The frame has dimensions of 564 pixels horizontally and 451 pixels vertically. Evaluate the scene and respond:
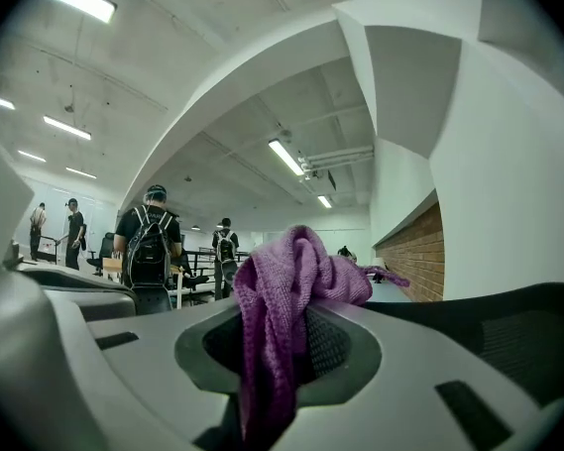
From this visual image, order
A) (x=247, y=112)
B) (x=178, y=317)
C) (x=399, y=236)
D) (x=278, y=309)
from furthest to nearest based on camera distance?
(x=247, y=112) > (x=399, y=236) > (x=278, y=309) > (x=178, y=317)

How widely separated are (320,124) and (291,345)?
2.79 m

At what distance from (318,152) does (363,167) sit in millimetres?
998

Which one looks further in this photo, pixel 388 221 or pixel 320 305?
pixel 388 221

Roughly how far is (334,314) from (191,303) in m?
3.32

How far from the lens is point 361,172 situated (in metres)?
3.08

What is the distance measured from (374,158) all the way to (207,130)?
3060 millimetres

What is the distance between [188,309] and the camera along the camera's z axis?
0.07m

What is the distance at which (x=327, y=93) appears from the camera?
1596 mm

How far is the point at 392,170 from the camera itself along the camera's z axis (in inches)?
46.90

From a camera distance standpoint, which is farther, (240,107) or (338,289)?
(240,107)

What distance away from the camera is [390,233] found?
1660 millimetres

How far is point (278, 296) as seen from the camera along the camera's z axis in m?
0.09

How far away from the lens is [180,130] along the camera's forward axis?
1094 millimetres

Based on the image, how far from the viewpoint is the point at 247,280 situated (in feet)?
0.32

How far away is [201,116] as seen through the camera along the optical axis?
0.97 meters

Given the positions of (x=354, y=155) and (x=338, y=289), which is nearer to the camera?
(x=338, y=289)

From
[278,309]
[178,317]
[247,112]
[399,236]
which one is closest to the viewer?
[178,317]

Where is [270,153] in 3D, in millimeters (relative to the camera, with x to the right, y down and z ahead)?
(-262, -1592, 3118)

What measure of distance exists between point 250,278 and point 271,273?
1.6 centimetres

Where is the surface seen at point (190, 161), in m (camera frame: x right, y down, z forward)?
(-2.225, -1.576, 3.194)

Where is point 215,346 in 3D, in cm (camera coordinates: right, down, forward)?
(-3.5, 6.3, 6.2)

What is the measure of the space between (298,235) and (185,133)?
1.62 m
